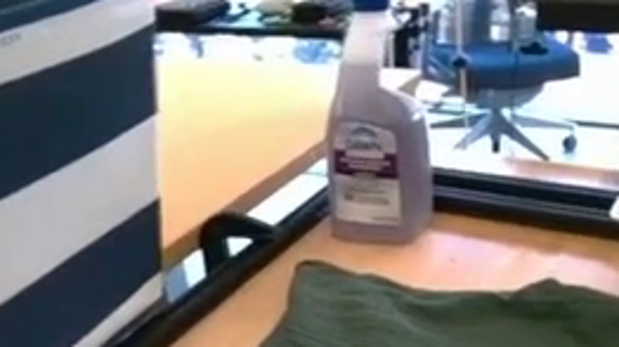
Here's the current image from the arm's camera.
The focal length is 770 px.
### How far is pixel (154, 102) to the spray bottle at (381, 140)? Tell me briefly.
My estimate is 23.7 centimeters.

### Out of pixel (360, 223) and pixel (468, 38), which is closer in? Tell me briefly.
That would be pixel (360, 223).

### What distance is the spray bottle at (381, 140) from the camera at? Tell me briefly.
Roughly 71.7 centimeters.

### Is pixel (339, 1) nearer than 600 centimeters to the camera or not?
Yes.

